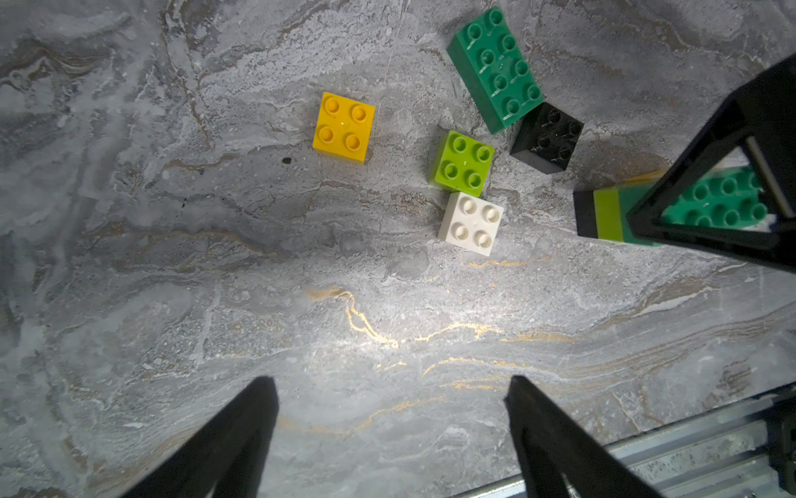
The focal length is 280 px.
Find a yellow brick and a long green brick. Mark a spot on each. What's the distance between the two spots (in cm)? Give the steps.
Yellow brick: pixel (344, 127), depth ≈ 16.7 cm
Long green brick: pixel (490, 63), depth ≈ 17.2 cm
Difference in the image plane ≈ 9.7 cm
Depth difference = 17.2 − 16.7 = 0.5 cm
Total distance = √(difference in the image plane² + depth difference²) = √(9.7² + 0.5²) = 9.7 cm
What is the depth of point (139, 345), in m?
0.181
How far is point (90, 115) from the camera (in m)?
0.169
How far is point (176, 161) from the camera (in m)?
0.176
